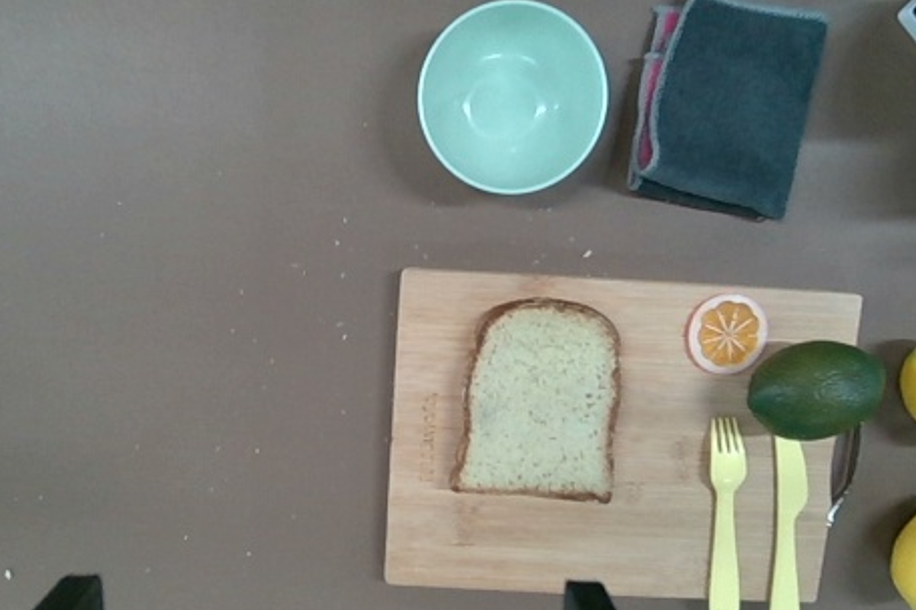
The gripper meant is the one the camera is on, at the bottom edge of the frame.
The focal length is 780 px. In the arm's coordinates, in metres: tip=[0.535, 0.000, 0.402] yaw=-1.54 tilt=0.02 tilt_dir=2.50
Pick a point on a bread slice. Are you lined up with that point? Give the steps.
Bread slice: at (541, 394)
Where the gripper would land: (380, 323)
Gap right in the picture ≈ 0.112 m
Gap up in the picture ≈ -0.045 m
Picture right, in the arm's axes = (cos(yaw), sin(yaw)) = (cos(-1.54), sin(-1.54)) = (0.031, -1.000)
Picture up, in the arm's axes = (-sin(yaw), cos(yaw)) = (1.000, 0.031)
Move = gap right × picture right + gap up × picture up = 0.112 × (0.031, -1.000) + (-0.045) × (1.000, 0.031) = (-0.042, -0.113) m
Goal = tip + move = (0.535, 0.000) + (-0.042, -0.113) = (0.493, -0.113) m
Length of the move = √((-0.042)² + (-0.113)²) = 0.121 m
Lined up (within 0.02 m)? 0.121 ≥ 0.02, so no
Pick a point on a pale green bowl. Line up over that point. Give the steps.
Pale green bowl: at (515, 73)
Where the gripper would land: (380, 323)
Gap right in the picture ≈ 0.092 m
Gap up in the picture ≈ 0.173 m
Picture right, in the arm's axes = (cos(yaw), sin(yaw)) = (cos(-1.54), sin(-1.54)) = (0.031, -1.000)
Picture up, in the arm's axes = (-sin(yaw), cos(yaw)) = (1.000, 0.031)
Move = gap right × picture right + gap up × picture up = 0.092 × (0.031, -1.000) + 0.173 × (1.000, 0.031) = (0.176, -0.087) m
Goal = tip + move = (0.535, 0.000) + (0.176, -0.087) = (0.711, -0.087) m
Length of the move = √(0.176² + (-0.087)²) = 0.196 m
Already lined up (within 0.02 m)? 0.196 ≥ 0.02, so no
